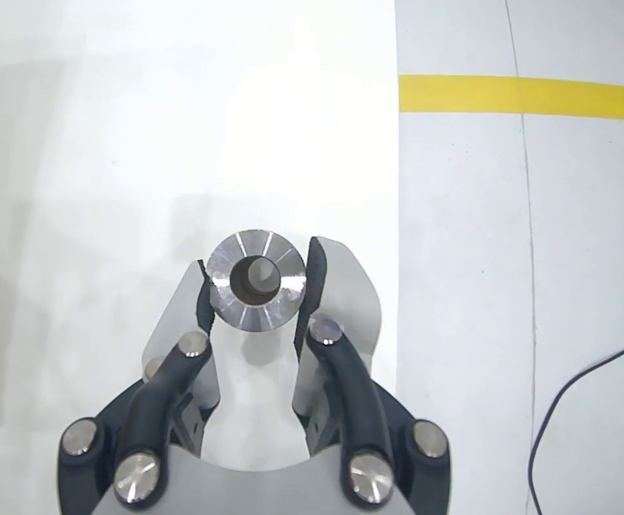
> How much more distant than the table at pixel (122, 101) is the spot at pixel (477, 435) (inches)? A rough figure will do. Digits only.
22
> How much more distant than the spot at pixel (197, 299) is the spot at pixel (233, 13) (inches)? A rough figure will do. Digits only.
3
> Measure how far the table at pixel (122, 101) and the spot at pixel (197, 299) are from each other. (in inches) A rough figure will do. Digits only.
6
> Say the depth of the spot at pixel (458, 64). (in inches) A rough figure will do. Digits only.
32
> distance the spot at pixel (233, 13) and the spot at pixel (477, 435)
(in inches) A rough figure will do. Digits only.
34
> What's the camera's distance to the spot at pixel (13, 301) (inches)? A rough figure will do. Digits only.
6
